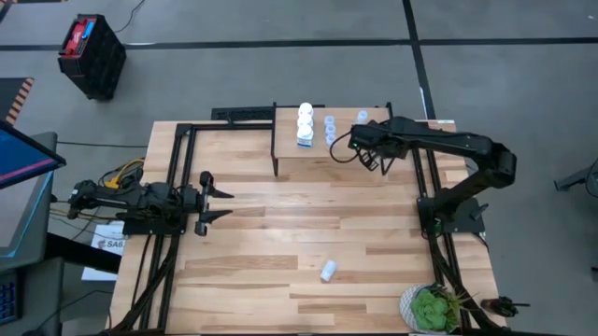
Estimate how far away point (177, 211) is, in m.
0.851
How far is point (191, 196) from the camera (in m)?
0.798
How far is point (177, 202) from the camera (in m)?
0.845
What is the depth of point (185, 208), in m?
0.834
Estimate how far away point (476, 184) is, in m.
0.753
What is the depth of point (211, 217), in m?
0.869
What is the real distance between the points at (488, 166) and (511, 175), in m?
0.057
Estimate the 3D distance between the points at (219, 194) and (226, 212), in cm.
5.8
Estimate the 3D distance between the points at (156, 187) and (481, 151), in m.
0.789
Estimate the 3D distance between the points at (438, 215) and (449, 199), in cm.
8.3
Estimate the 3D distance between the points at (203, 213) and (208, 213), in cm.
1.7
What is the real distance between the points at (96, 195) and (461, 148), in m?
0.974
